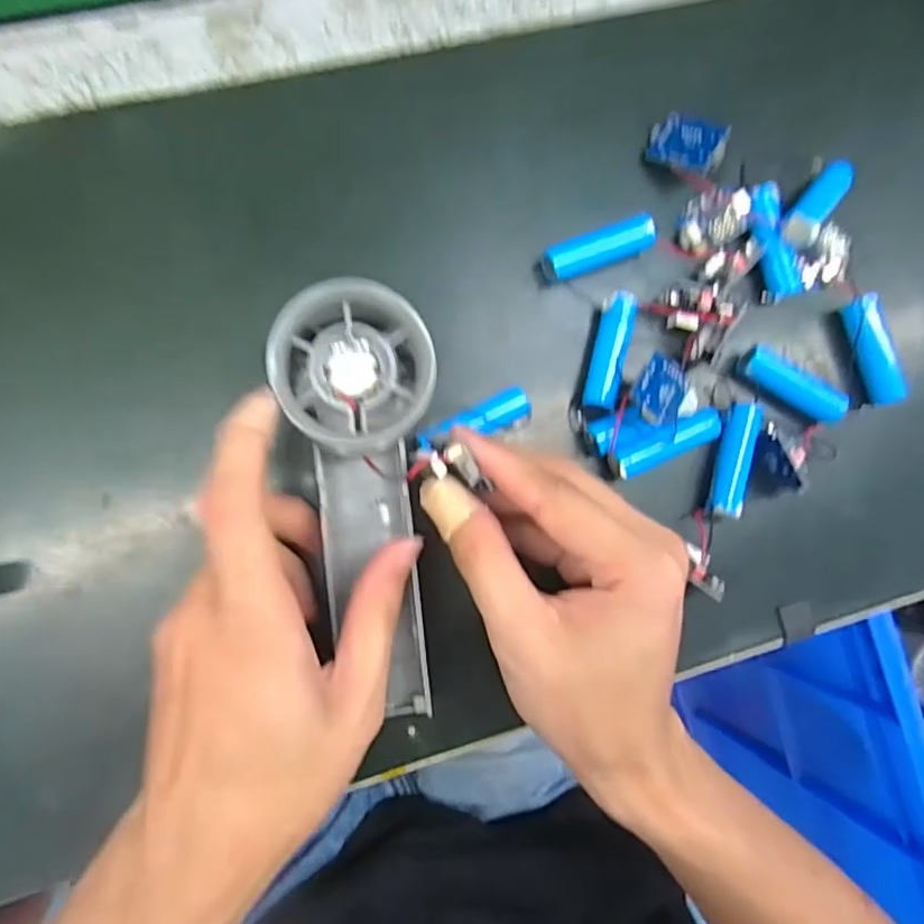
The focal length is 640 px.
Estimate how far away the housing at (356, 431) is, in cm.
24.0
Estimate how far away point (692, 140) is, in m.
0.286
